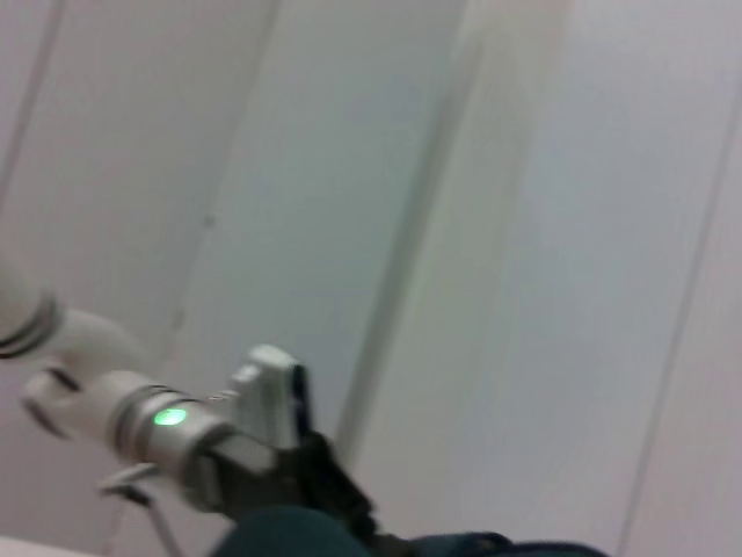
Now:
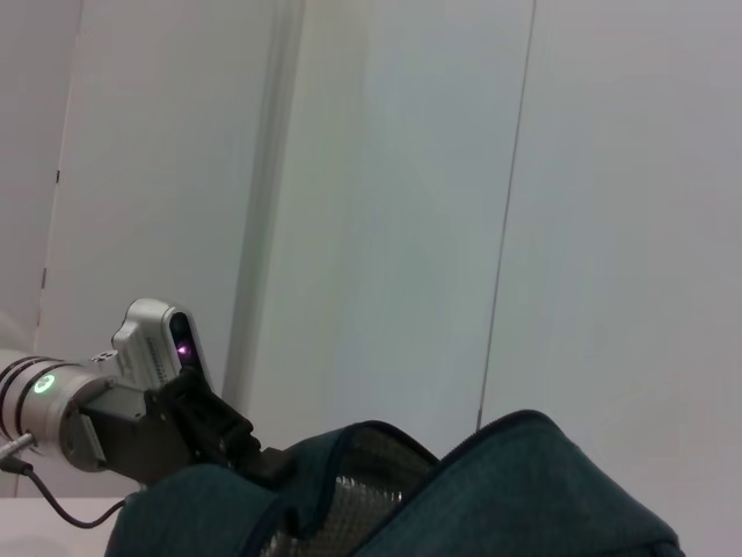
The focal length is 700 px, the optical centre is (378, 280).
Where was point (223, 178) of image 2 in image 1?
[353, 251]
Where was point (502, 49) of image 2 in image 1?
[682, 177]
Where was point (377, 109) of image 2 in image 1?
[525, 213]
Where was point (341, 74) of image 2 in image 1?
[492, 170]
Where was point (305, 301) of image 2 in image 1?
[414, 397]
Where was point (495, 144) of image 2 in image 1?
[660, 280]
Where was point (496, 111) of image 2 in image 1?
[666, 244]
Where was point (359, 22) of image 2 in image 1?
[521, 121]
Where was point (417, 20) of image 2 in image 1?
[586, 129]
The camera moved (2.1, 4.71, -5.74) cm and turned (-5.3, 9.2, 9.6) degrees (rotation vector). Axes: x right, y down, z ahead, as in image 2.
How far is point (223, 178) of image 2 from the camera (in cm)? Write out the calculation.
Match in image 1: (353, 251)
Lens distortion: small
With the camera's turn undone = (353, 251) rotated by (5.3, -9.2, -9.6) degrees = (228, 199)
Disparity in y = 199 − 178 = 21 px
Pixels from centre = 199 − 280 = -81 px
Depth = (focal length × move down − pixels from centre × move ahead) ÷ disparity = (700 × 4.71 − (-81) × (-5.74)) ÷ 21 = (3297 − 464.94) ÷ 21 = 2832.06 ÷ 21 = 134.9 cm
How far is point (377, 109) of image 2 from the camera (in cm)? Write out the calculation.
Match in image 1: (525, 213)
Lens distortion: small
With the camera's turn undone = (525, 213) rotated by (5.3, -9.2, -9.6) degrees = (394, 135)
Disparity in y = 135 − 109 = 26 px
Pixels from centre = 135 − 280 = -145 px
Depth = (focal length × move down − pixels from centre × move ahead) ÷ disparity = (700 × 4.71 − (-145) × (-5.74)) ÷ 26 = (3297 − 832.3) ÷ 26 = 2464.7 ÷ 26 = 94.8 cm
